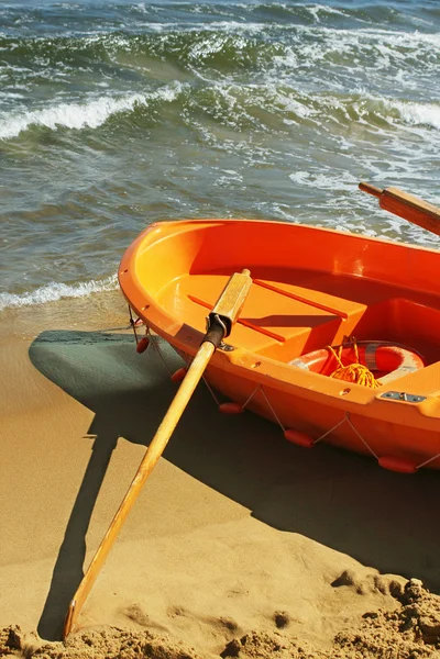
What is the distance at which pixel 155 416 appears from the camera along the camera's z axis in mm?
4824

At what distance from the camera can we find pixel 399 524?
3975 mm

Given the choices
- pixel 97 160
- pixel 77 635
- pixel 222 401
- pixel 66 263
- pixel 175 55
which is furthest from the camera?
pixel 175 55

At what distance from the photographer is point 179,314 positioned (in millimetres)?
5262

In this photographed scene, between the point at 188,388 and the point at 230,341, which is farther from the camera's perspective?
the point at 230,341

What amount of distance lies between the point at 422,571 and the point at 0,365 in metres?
2.89

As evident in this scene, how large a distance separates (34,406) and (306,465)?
1577mm

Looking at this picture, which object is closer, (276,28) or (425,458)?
(425,458)

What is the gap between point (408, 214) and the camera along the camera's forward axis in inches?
194

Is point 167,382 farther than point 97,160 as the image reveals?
No

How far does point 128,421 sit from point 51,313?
1.65m

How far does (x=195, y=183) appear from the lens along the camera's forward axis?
8.98 meters

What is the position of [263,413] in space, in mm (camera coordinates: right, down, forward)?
(234, 452, 4602)

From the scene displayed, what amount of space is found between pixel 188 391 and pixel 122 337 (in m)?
2.09

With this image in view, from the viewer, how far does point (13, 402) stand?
4871 mm

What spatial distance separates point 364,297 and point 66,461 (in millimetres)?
2183

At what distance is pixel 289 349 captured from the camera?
5016 millimetres

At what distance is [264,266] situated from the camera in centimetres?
584

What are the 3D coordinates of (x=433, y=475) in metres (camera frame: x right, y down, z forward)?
(1.07, 0.73, 4.27)

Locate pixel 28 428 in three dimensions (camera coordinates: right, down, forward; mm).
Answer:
(-1039, 539, 4633)

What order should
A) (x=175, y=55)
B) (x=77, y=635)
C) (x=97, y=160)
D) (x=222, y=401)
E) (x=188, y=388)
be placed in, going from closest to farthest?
(x=77, y=635), (x=188, y=388), (x=222, y=401), (x=97, y=160), (x=175, y=55)

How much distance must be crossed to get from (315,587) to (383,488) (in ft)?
2.82

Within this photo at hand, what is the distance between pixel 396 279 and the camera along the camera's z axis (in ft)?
18.0
